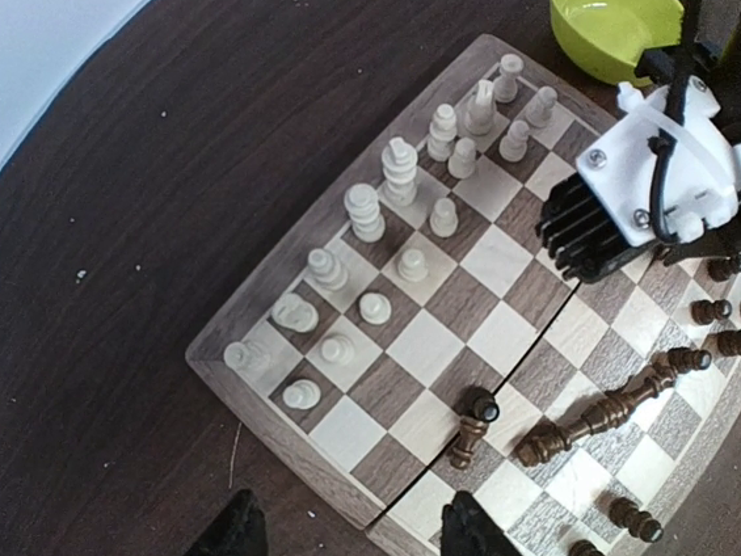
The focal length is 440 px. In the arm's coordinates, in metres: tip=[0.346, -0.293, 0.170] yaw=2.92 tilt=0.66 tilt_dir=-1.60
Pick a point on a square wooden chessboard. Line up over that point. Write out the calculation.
Square wooden chessboard: at (492, 320)
Where the gripper would land: (390, 439)
Gap right in the image ≈ 0.055 m
Gap up in the image ≈ 0.063 m
Image right, in the arm's axes = (cos(yaw), sin(yaw)) = (cos(2.92), sin(2.92)) = (-0.976, 0.220)
Image up, in the arm's axes = (-sin(yaw), cos(yaw)) = (-0.220, -0.976)
Move = gap right × image right + gap up × image up = 0.055 × (-0.976, 0.220) + 0.063 × (-0.220, -0.976) = (-0.068, -0.049) m
Goal = tip + move = (0.346, -0.293) + (-0.068, -0.049) = (0.278, -0.342) m
Distance to move = √((-0.068)² + (-0.049)²) = 0.084 m
Lined up before moving (within 0.02 m)? 0.084 ≥ 0.02, so no
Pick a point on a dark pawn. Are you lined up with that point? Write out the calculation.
Dark pawn: at (723, 270)
Where the gripper would land: (390, 439)
Gap right in the image ≈ 0.205 m
Gap up in the image ≈ 0.084 m
Image right, in the arm's axes = (cos(yaw), sin(yaw)) = (cos(2.92), sin(2.92)) = (-0.976, 0.220)
Image up, in the arm's axes = (-sin(yaw), cos(yaw)) = (-0.220, -0.976)
Move = gap right × image right + gap up × image up = 0.205 × (-0.976, 0.220) + 0.084 × (-0.220, -0.976) = (-0.219, -0.037) m
Goal = tip + move = (0.346, -0.293) + (-0.219, -0.037) = (0.127, -0.330) m
Distance to move = √((-0.219)² + (-0.037)²) = 0.222 m
Lined up (within 0.02 m)? 0.222 ≥ 0.02, so no
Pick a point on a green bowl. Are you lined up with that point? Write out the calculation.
Green bowl: at (613, 12)
Where the gripper would land: (390, 439)
Gap right in the image ≈ 0.184 m
Gap up in the image ≈ 0.297 m
Image right, in the arm's axes = (cos(yaw), sin(yaw)) = (cos(2.92), sin(2.92)) = (-0.976, 0.220)
Image up, in the arm's axes = (-sin(yaw), cos(yaw)) = (-0.220, -0.976)
Move = gap right × image right + gap up × image up = 0.184 × (-0.976, 0.220) + 0.297 × (-0.220, -0.976) = (-0.245, -0.249) m
Goal = tip + move = (0.346, -0.293) + (-0.245, -0.249) = (0.101, -0.542) m
Distance to move = √((-0.245)² + (-0.249)²) = 0.349 m
Lined up (within 0.02 m)? 0.349 ≥ 0.02, so no
